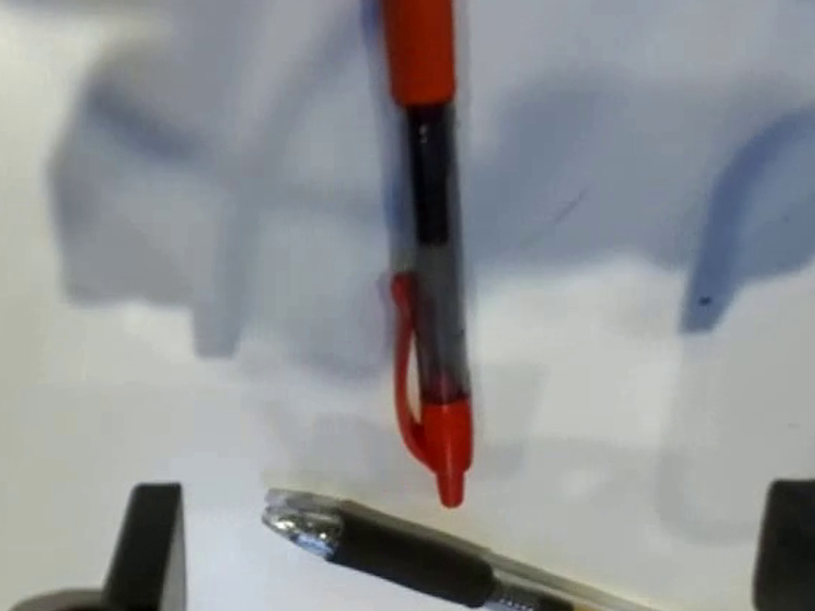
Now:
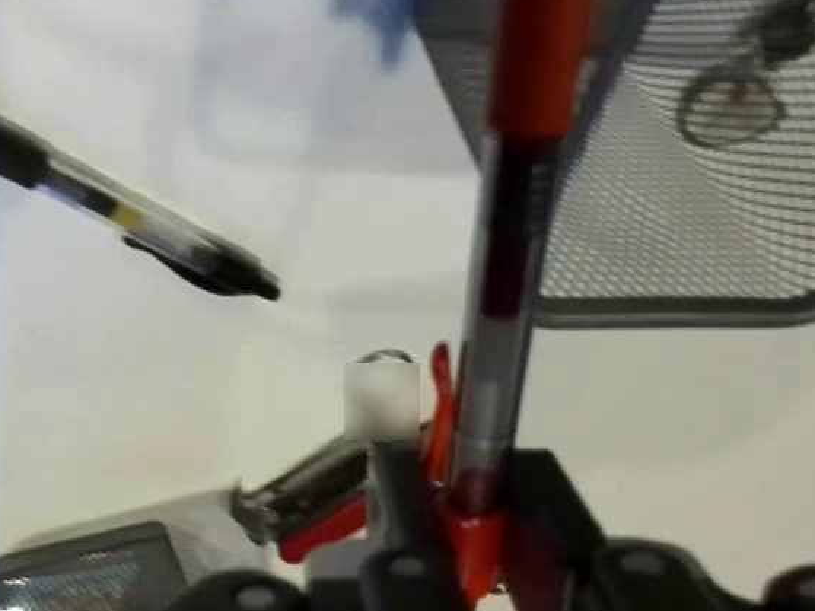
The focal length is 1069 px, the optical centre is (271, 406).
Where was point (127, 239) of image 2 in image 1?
out of view
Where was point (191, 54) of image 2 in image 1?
[657, 433]
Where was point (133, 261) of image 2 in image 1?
out of view
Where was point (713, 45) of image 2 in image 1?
out of view
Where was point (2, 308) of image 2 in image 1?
out of view
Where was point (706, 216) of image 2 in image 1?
out of view
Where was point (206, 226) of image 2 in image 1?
out of view
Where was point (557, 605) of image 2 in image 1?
on the gripper
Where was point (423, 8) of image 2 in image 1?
out of view
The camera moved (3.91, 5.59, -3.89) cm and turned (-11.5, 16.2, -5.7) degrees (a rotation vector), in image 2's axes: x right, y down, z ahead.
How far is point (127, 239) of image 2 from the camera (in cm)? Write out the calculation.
Same point in image 1: out of view, so can't triangulate
Depth: about 31.6 cm
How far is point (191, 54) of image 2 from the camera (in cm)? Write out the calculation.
Same point in image 1: (657, 433)
Lens distortion: small
Without the rotation = (657, 433) rotated by (11.5, -16.2, 5.7) degrees = (348, 242)
Disparity in y = 242 - 54 = 188 px
Pixels from centre = 242 - 406 = -164 px
Depth = (focal length * move down - pixels from centre * move ahead) / disparity = (1069 * 5.59 - (-164) * (-3.89)) / 188 = (5975.71 - 637.96) / 188 = 5337.75 / 188 = 28.4 cm
